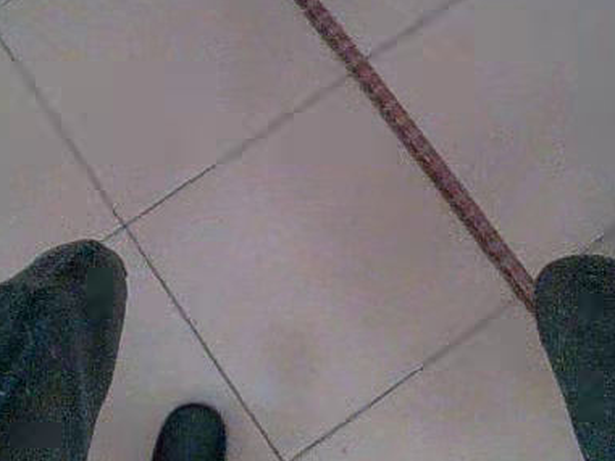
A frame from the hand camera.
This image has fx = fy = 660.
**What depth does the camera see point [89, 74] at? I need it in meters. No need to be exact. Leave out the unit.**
0.69

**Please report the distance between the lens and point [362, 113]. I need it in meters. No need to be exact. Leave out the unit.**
0.70

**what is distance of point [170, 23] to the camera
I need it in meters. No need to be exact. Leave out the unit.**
0.70

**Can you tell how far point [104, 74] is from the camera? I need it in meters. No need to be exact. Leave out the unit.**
0.69

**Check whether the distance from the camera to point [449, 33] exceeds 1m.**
Nope.

